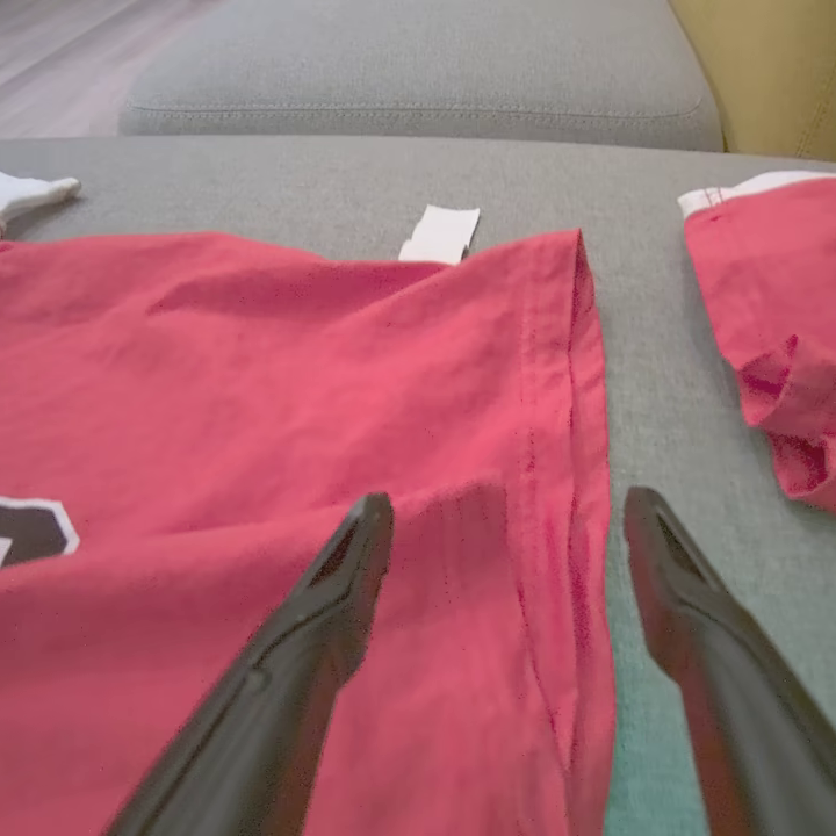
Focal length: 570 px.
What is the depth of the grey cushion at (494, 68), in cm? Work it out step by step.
Real size ~ 49.9 cm
Edge pixels: (154, 59), (702, 75)
Apparent size = sqrt((702 - 154)**2 + (75 - 59)**2) = 548 px
Depth = focal length * real size / apparent size = 570 * 49.9 / 548 = 51.9 cm
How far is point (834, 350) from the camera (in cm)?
16.6
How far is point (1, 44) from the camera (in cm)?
165.5
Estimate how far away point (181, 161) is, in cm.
30.3
